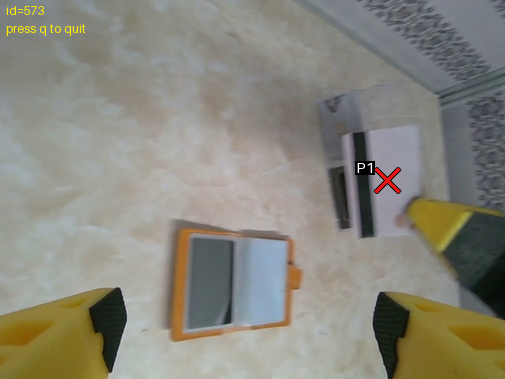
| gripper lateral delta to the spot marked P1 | 10.9 centimeters right |
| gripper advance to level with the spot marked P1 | 15.5 centimeters |
